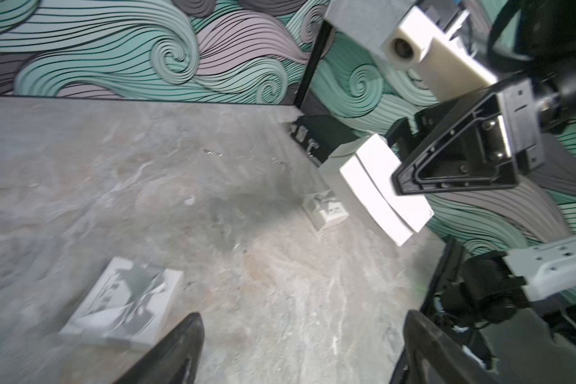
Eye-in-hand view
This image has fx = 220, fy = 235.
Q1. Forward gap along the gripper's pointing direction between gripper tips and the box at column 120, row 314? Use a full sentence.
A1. For the fingertips to be even with the box at column 120, row 314, the arm must advance 8.0 cm.

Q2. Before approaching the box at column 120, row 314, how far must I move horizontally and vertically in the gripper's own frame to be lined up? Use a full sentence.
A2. To center the box at column 120, row 314 on the tool axis, the gripper moves 18.3 cm left and 10.8 cm down.

